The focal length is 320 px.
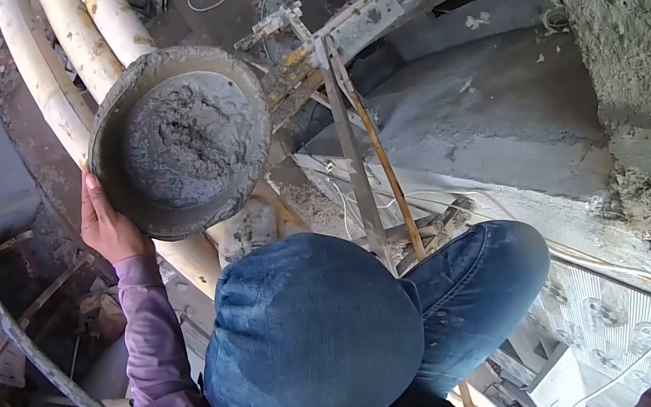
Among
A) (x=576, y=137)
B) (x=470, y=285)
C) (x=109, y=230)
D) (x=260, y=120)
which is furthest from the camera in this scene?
(x=576, y=137)

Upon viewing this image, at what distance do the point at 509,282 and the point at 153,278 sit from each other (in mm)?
473

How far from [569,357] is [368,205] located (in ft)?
3.879

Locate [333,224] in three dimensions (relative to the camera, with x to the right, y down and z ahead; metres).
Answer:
(0.091, 0.236, 3.571)

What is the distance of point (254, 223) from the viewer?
567 mm

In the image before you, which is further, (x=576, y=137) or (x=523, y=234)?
(x=576, y=137)

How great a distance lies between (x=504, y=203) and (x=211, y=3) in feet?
10.450

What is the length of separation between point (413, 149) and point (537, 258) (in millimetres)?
942

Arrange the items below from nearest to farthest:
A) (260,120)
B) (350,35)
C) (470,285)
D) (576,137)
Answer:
1. (470,285)
2. (260,120)
3. (576,137)
4. (350,35)

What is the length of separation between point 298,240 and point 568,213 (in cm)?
65.8

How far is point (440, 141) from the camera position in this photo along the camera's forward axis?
3.872 ft

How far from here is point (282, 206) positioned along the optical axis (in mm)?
631

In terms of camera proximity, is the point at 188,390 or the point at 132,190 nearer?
the point at 188,390

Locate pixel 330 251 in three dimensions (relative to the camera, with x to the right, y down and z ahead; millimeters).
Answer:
(3, 30, 197)

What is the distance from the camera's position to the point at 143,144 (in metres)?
0.416

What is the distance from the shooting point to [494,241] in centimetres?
40.5

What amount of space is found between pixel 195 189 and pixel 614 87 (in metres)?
0.609

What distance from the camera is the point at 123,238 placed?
318mm

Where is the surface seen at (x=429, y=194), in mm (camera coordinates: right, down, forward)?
(384, -35, 1152)

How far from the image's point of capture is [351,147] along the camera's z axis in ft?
3.384

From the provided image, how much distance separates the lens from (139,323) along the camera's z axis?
32.1 centimetres

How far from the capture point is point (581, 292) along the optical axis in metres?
0.683
